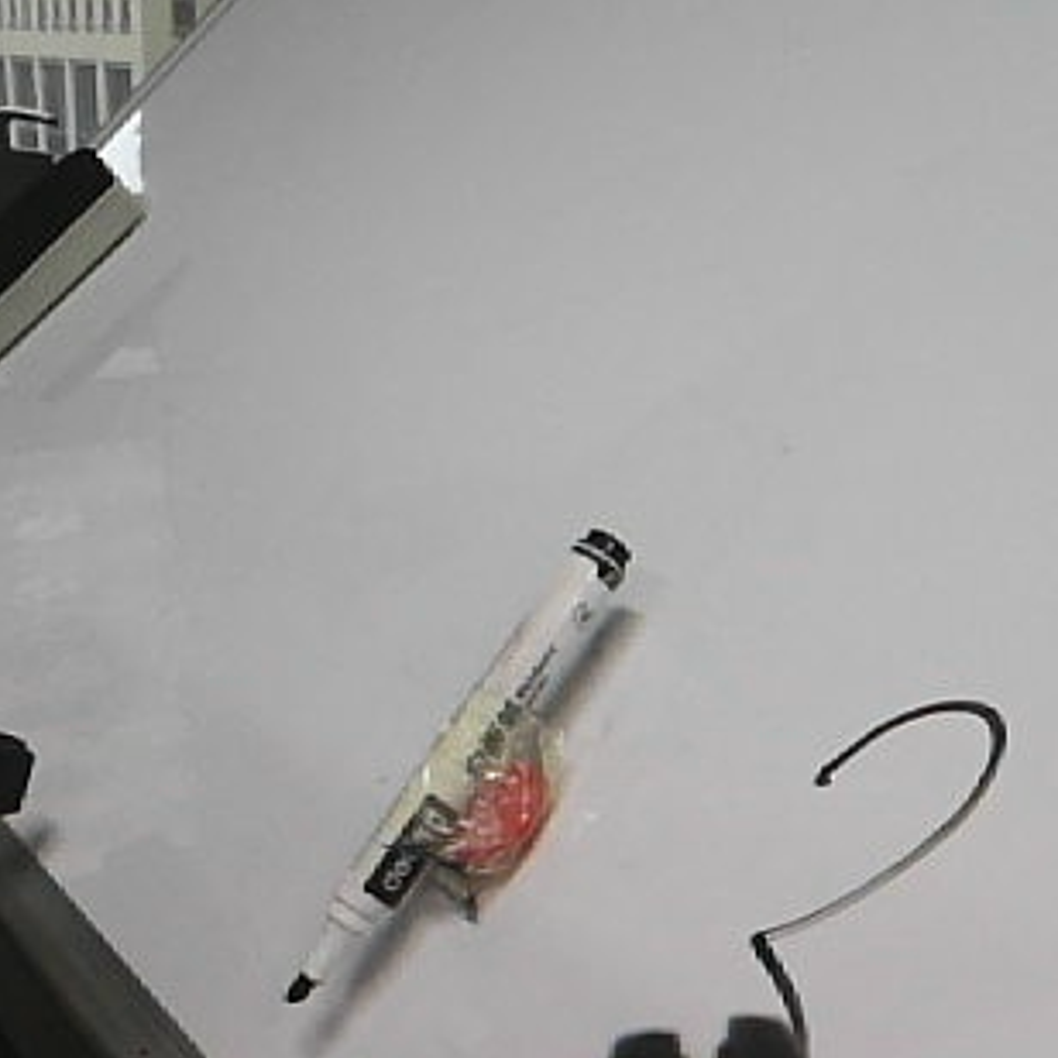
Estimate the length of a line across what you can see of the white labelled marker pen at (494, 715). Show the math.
Real size ≈ 13.6 cm
Edge pixels: (295, 1001), (616, 541)
Apparent size = √((616 - 295)² + (1001 - 541)²) = 561 px
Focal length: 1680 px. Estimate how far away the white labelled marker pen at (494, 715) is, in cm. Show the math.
Depth = focal length · real size / apparent size = 1680 · 13.6 / 561 = 40.7 cm
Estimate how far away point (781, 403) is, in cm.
45.7
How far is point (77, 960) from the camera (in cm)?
49.5
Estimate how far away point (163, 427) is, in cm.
68.1
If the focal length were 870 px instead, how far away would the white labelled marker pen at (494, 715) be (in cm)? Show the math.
Depth = focal length · real size / apparent size = 870 · 13.6 / 561 = 21.1 cm
